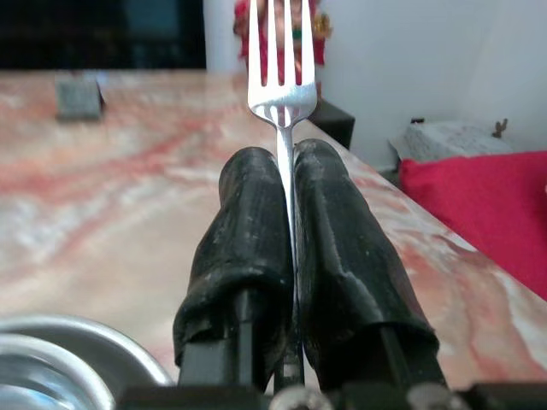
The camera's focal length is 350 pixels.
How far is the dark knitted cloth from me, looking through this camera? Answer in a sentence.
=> This image doesn't seem to have a dark knitted cloth in it.
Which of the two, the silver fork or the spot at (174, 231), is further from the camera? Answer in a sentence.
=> Comparing how far the silver fork and the spot at (174, 231) are from the camera, the farther is the spot at (174, 231).
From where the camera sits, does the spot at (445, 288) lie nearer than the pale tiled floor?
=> I can't find the pale tiled floor in this picture.
